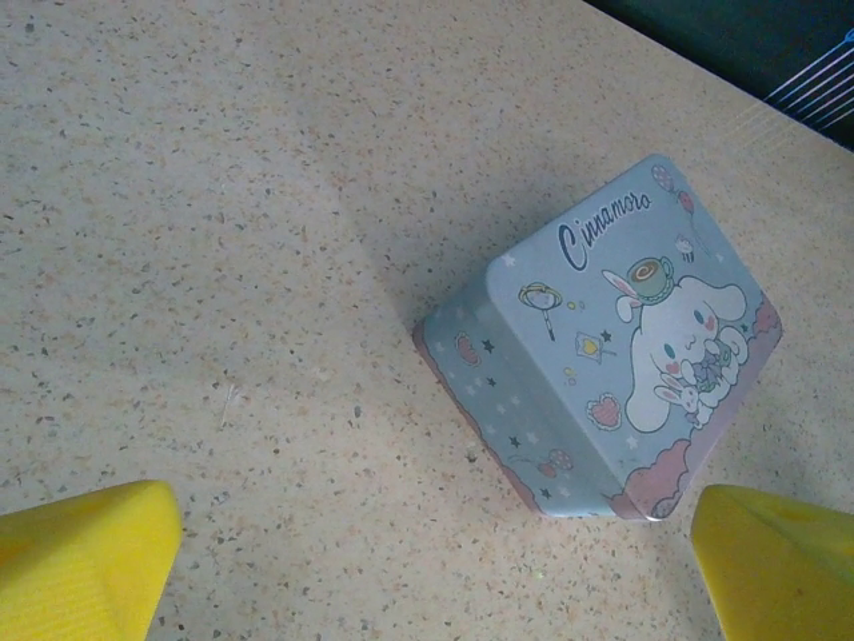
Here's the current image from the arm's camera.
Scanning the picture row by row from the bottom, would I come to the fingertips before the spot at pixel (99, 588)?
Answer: No.
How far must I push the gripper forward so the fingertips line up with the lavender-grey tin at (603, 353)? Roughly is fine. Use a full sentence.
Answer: Only counting the approach direction, the lavender-grey tin at (603, 353) is forward of the fingertip plane by 13 cm.
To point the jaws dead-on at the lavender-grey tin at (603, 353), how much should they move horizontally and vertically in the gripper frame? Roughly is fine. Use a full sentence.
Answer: To line the gripper up with the lavender-grey tin at (603, 353) in its own frame, it should move 7 cm to the right and 4 cm down.
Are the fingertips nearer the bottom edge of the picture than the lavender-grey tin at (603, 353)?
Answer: Yes.
